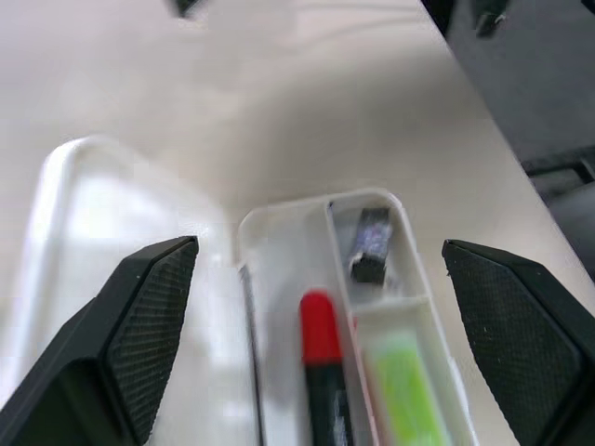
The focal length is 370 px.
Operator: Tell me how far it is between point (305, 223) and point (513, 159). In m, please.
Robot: I get 0.12 metres.
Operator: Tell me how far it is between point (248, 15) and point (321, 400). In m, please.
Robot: I get 0.27 metres.
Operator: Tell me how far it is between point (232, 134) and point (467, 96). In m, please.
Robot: I get 0.15 metres.
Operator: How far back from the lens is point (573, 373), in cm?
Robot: Around 6 centimetres.
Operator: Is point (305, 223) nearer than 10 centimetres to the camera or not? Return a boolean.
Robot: false
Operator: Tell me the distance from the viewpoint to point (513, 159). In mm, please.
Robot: It's roughly 202 millimetres from the lens.
